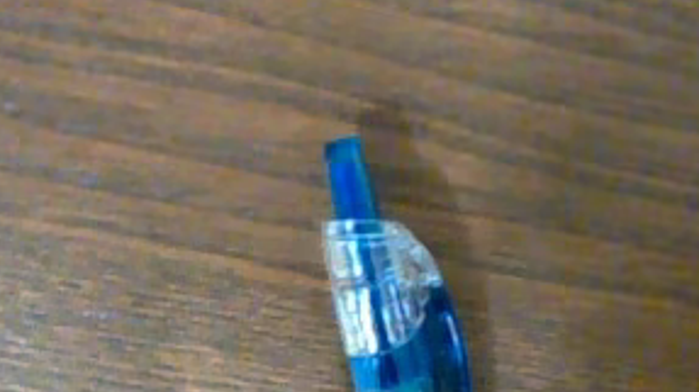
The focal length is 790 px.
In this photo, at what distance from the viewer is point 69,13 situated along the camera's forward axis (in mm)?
112

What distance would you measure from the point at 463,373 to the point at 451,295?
0.011 m

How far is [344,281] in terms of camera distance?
0.345ft

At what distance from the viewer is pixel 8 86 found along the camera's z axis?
0.368 feet

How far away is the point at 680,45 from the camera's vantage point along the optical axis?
0.115m

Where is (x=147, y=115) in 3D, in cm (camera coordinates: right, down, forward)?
(-2.7, -1.1, 11.3)

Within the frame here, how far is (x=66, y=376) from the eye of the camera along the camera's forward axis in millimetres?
113

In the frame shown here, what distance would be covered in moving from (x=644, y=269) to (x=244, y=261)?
0.059 m

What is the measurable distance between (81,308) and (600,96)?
0.080m

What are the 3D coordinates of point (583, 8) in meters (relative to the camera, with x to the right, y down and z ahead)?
(0.033, -0.027, 0.114)

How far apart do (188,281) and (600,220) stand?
0.197 feet

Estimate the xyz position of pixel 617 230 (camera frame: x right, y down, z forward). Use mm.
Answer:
(40, 5, 115)

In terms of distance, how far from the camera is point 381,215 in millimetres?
108

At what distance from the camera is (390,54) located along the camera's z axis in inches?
4.47

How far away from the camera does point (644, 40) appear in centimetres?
11.4

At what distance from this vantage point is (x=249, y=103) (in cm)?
11.3

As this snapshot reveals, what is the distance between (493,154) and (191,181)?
4.3cm

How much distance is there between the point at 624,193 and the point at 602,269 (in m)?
0.012
